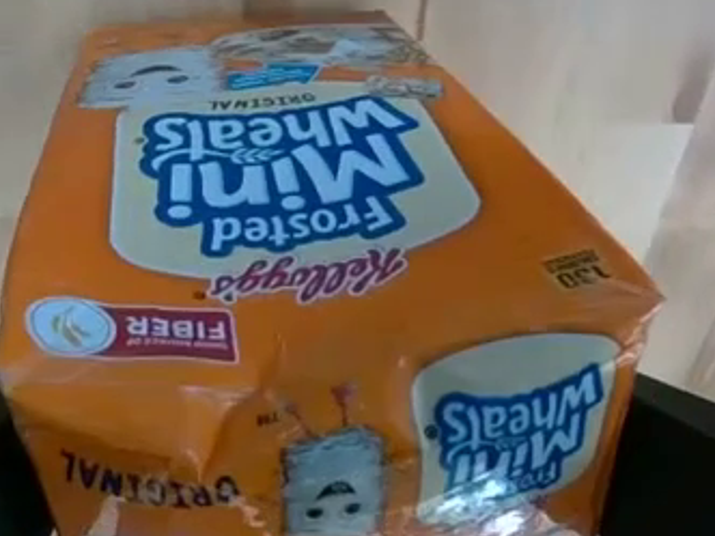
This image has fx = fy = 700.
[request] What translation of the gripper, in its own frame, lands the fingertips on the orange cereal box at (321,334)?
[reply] Left by 1 centimeter, up by 2 centimeters and back by 3 centimeters.
